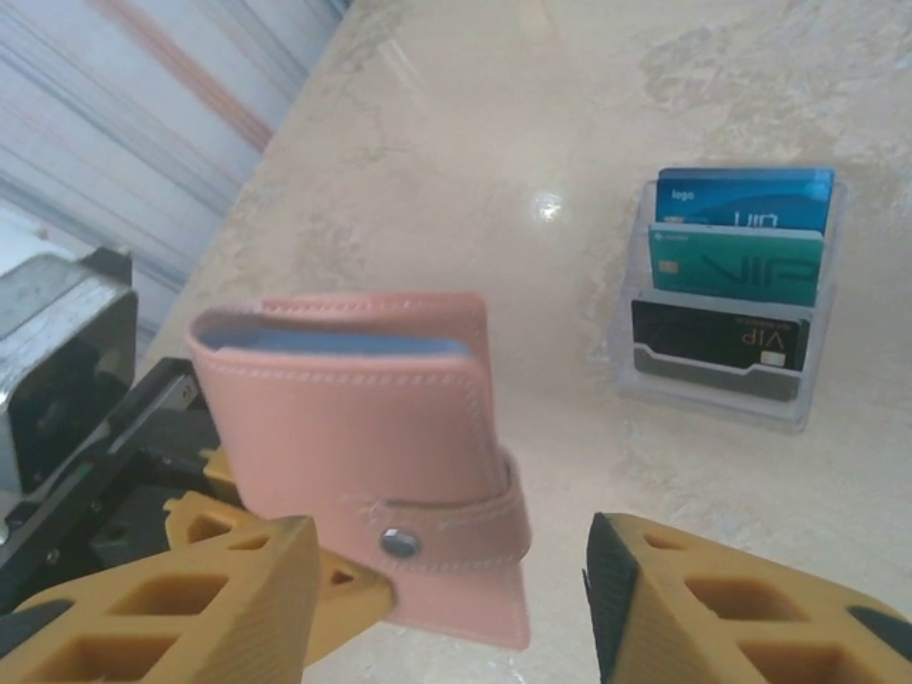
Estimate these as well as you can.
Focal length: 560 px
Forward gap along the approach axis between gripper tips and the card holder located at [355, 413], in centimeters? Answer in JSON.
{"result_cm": 3.1}

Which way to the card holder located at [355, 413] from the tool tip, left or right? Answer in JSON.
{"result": "left"}

